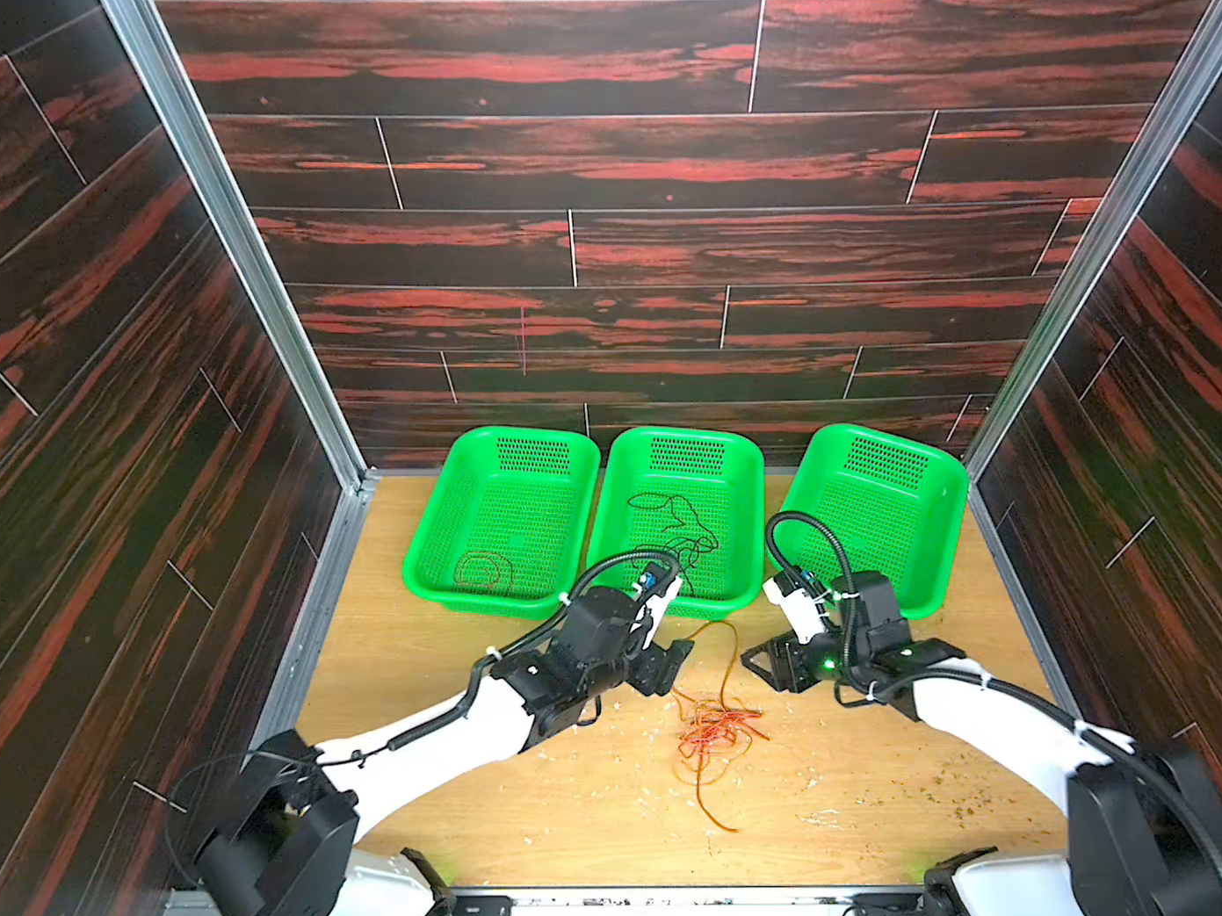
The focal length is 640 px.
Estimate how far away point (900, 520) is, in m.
1.133
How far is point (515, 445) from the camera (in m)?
1.169
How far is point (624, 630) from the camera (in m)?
0.636
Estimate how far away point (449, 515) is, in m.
1.093
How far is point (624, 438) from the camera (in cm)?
114.7
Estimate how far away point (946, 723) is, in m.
0.595
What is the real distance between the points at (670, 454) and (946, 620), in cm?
53.7
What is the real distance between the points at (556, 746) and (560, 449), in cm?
52.2
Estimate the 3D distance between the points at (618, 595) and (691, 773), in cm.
34.6
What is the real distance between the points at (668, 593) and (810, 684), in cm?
22.0
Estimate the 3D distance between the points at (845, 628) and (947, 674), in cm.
13.2
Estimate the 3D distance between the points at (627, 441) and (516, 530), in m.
0.254
